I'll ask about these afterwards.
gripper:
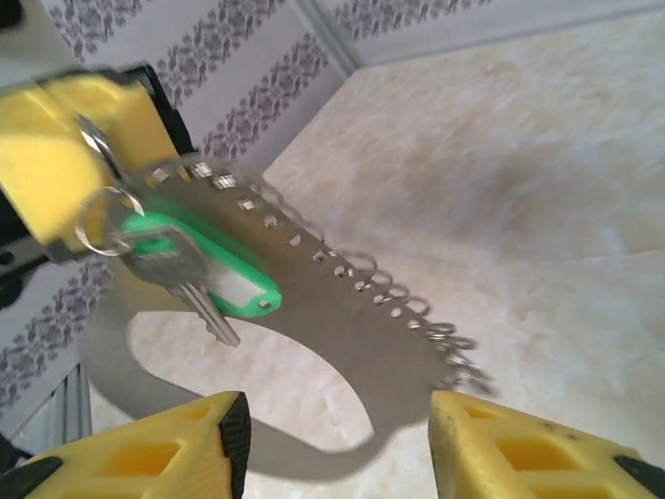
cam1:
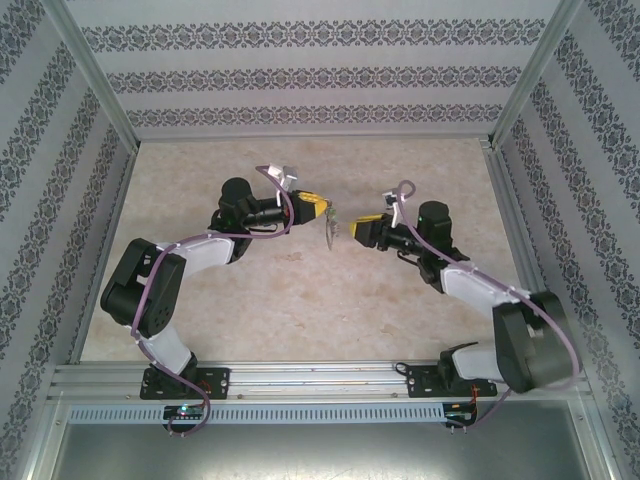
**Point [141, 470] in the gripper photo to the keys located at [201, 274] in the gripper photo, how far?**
They're about 6.1 cm apart.

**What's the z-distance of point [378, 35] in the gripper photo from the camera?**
Roughly 73.8 cm from the viewpoint.

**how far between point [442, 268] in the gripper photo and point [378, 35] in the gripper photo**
Looks like 54.9 cm.

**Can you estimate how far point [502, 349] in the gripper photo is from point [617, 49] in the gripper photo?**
Just about 31.6 cm.

